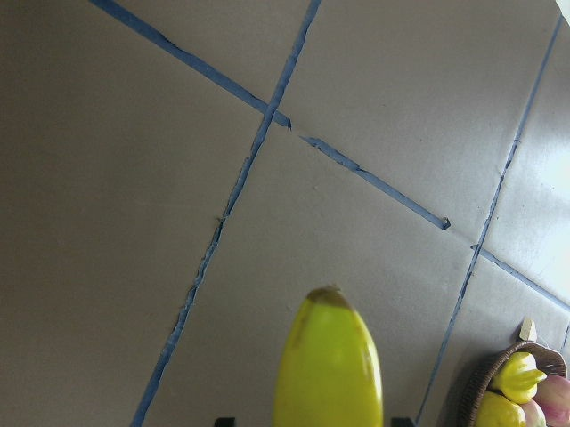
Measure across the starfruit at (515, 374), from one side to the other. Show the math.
True size ≈ 6.0 cm
Edges: (502, 366), (536, 386)
Size in the image = √((536 − 502)² + (386 − 366)²) = 39 px
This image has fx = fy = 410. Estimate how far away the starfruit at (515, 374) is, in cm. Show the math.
Depth = focal length × true size ÷ size in the image = 410 × 6.0 ÷ 39 = 63.1 cm
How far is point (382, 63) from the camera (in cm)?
44.7
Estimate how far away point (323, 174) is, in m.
0.423
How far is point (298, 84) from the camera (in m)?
0.392
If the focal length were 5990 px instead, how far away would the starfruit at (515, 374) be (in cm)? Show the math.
Depth = focal length × true size ÷ size in the image = 5990 × 6.0 ÷ 39 = 921.5 cm
